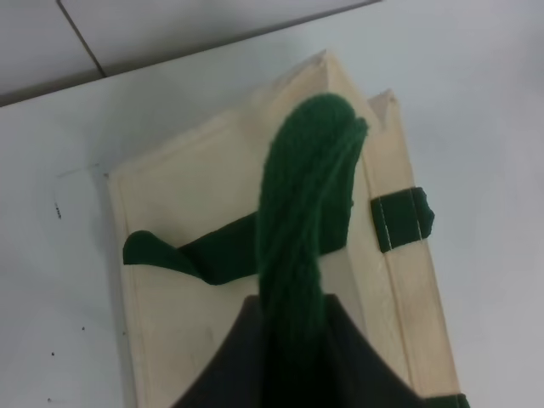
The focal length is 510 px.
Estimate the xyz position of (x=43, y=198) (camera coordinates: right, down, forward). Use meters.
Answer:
(-0.204, -0.008, 0.455)

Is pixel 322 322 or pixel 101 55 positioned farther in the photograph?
pixel 101 55

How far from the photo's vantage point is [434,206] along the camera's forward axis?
0.437 meters

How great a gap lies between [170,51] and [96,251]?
223mm

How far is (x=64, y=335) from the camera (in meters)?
0.430

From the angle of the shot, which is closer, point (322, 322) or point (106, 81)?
point (322, 322)

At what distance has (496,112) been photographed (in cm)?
46.0

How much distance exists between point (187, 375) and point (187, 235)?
10.6 cm

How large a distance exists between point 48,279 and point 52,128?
0.442 feet

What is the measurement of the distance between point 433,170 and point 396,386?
0.384m

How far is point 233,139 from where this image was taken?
42.1 centimetres

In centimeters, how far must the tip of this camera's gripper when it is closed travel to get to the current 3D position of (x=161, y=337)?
31.3

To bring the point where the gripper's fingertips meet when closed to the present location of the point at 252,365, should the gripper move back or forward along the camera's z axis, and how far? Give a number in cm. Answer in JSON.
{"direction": "back", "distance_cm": 3.4}

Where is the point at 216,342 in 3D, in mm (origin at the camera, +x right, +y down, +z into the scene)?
(-46, 102, 390)

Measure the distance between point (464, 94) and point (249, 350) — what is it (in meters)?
0.430

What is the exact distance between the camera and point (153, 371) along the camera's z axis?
411mm

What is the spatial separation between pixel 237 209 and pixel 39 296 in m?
0.187

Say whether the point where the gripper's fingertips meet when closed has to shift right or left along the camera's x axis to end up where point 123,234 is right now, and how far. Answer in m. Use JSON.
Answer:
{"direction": "left", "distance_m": 0.134}

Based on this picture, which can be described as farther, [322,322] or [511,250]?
[511,250]

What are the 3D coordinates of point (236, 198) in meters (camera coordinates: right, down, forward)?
(-0.032, -0.007, 0.405)

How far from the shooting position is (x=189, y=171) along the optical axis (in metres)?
0.429

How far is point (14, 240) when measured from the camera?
0.447 metres

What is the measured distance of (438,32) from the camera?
486mm

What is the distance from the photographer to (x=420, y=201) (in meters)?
0.419

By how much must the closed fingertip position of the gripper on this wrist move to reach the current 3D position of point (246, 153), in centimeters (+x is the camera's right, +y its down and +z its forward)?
(-2.8, -7.3, 28.9)
